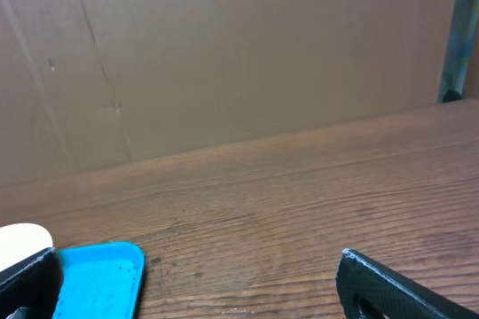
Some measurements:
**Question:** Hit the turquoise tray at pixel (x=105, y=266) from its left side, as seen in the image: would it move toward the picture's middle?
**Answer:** yes

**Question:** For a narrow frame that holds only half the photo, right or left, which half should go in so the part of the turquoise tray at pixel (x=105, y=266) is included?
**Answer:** left

